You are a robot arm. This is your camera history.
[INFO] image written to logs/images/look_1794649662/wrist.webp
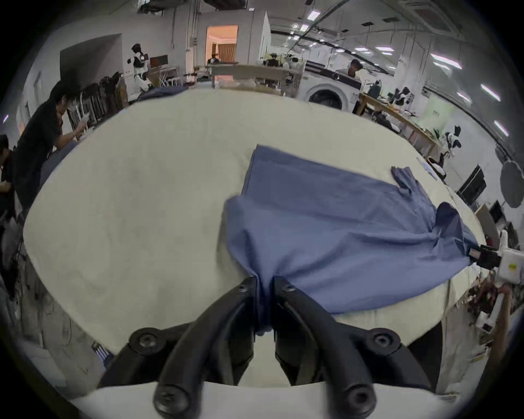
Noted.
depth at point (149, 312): 12.1 centimetres
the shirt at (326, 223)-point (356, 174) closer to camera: the shirt at (326, 223)
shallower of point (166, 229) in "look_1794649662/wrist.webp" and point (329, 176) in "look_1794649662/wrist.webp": point (166, 229) in "look_1794649662/wrist.webp"
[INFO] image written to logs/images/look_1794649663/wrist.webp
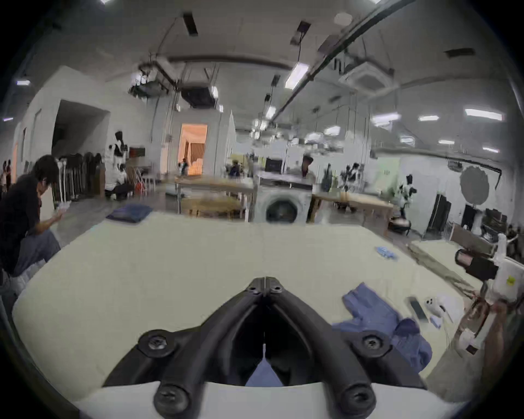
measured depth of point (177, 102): 474.4 centimetres
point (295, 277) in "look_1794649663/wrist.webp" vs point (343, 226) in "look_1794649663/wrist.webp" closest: point (295, 277) in "look_1794649663/wrist.webp"
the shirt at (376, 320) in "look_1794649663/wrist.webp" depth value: 33.4 centimetres
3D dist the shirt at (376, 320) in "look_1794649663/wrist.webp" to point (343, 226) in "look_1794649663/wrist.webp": 94.8 centimetres
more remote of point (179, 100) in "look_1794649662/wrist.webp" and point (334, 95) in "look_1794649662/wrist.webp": point (334, 95) in "look_1794649662/wrist.webp"
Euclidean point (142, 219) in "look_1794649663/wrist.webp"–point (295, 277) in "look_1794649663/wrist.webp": 88.5 centimetres
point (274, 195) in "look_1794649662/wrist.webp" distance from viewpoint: 21.7 centimetres
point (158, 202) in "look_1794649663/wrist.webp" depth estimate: 286.8 centimetres
